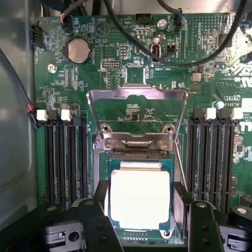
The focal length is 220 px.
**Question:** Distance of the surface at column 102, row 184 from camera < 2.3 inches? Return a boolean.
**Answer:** False

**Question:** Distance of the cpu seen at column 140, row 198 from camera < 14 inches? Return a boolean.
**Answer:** True

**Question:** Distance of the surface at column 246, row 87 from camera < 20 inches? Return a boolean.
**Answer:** True

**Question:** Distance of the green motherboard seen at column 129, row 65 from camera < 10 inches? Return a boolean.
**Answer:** True

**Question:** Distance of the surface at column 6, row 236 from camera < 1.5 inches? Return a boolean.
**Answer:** False

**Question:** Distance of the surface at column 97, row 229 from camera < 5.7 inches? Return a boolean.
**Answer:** True

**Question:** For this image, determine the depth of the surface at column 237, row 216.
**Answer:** 3.8 inches.

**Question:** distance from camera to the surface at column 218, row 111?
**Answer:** 7.0 inches.

